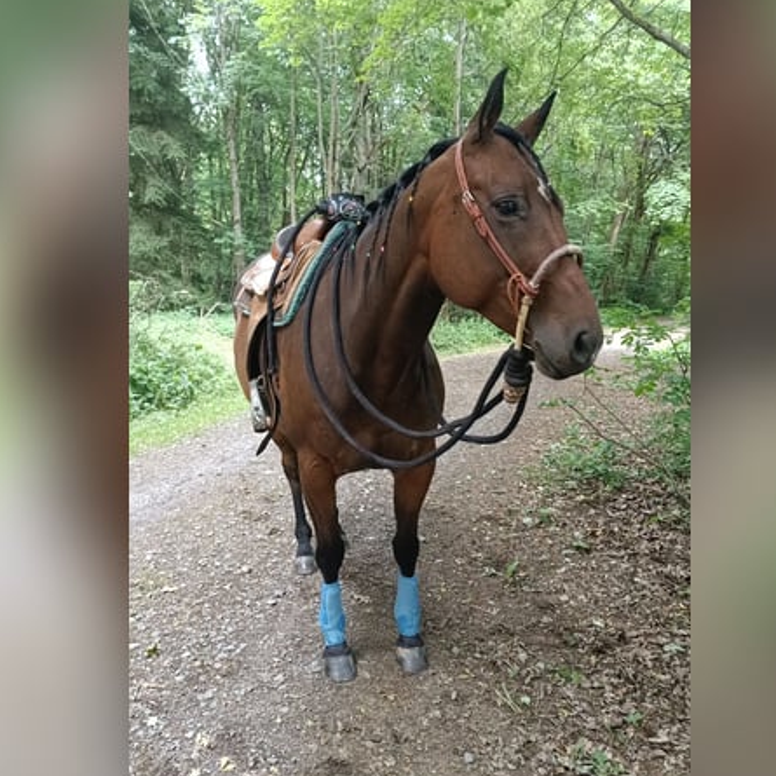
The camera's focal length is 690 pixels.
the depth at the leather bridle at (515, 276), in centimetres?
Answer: 170 cm
